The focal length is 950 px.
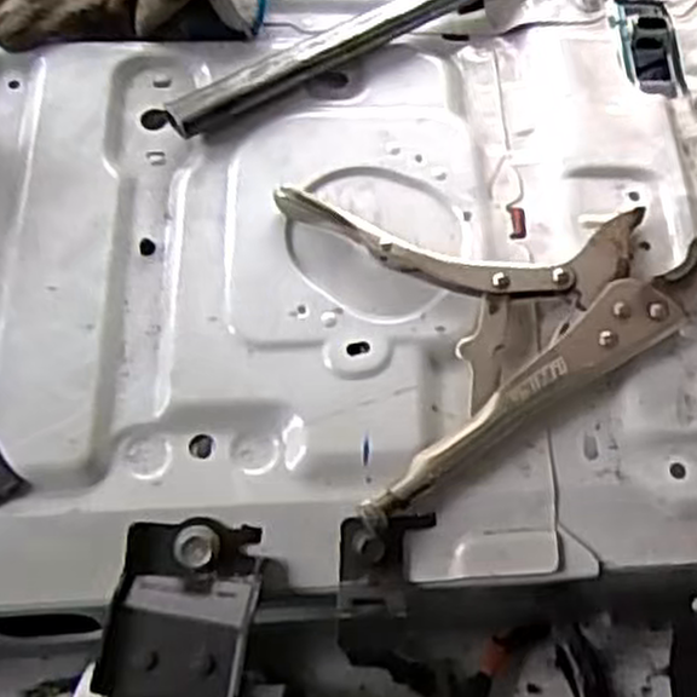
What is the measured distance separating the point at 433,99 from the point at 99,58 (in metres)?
0.190

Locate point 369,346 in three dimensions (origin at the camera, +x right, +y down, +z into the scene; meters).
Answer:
(0.011, -0.001, 0.464)

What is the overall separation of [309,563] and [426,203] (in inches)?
7.56

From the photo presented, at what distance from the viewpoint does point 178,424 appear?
0.461m

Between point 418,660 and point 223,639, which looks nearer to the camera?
point 223,639

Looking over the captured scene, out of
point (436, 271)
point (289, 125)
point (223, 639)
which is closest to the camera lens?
point (223, 639)

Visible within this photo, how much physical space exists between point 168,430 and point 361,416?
90mm

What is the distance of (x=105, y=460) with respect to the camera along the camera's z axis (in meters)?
0.456

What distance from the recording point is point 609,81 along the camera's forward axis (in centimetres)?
52.8

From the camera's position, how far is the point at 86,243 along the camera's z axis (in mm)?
500

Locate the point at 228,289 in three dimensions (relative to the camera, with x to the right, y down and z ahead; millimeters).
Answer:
(-59, -30, 482)

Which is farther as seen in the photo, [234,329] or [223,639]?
[234,329]

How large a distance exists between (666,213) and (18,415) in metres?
0.337

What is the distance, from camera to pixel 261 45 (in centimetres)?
55.4

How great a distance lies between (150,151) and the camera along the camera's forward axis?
528 millimetres

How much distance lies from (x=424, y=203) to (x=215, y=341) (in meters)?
0.130

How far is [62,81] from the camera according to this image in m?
0.543

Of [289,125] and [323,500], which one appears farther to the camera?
[289,125]

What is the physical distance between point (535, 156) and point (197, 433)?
0.762ft

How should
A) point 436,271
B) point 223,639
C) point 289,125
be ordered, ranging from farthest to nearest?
1. point 289,125
2. point 436,271
3. point 223,639

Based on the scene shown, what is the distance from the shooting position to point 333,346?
46.6cm

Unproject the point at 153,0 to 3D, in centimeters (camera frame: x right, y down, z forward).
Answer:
(-10.6, -19.1, 52.8)

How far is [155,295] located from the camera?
0.491m
